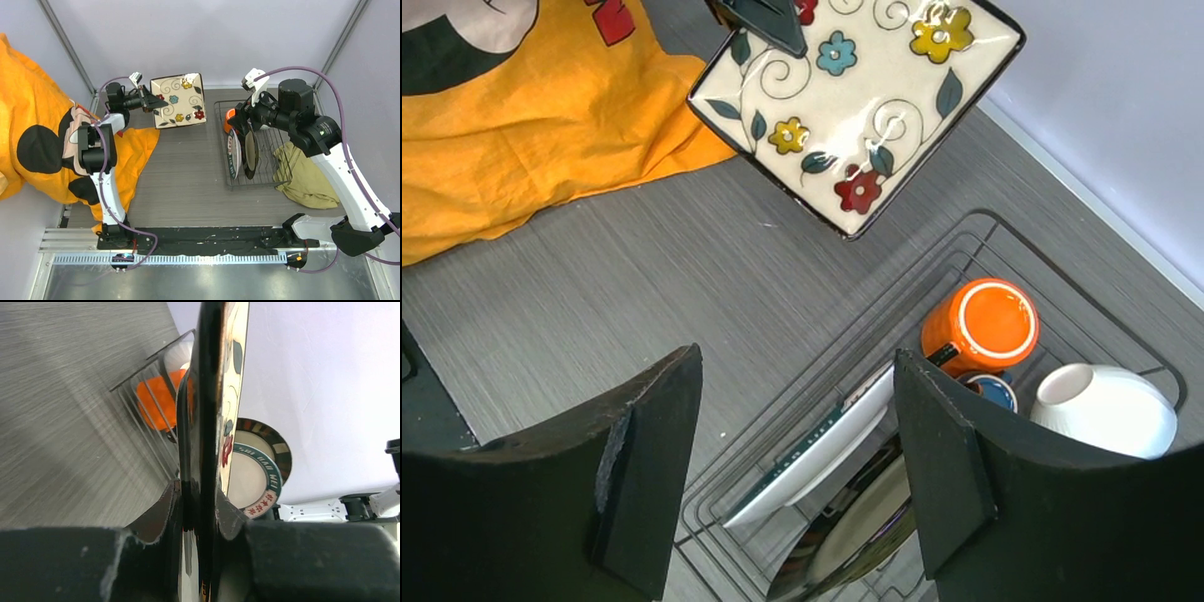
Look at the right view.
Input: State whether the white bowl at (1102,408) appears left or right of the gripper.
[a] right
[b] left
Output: [a]
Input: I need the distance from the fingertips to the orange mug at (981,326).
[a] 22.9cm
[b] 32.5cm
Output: [b]
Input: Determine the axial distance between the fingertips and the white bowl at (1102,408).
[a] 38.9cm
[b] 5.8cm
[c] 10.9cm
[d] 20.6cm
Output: [c]
